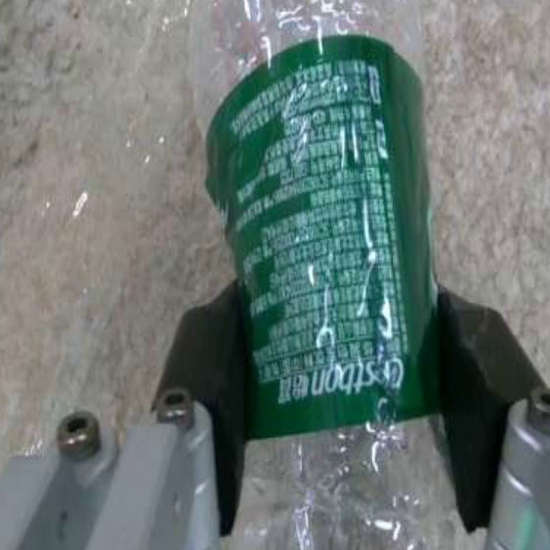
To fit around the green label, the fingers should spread 4.8 centimeters.
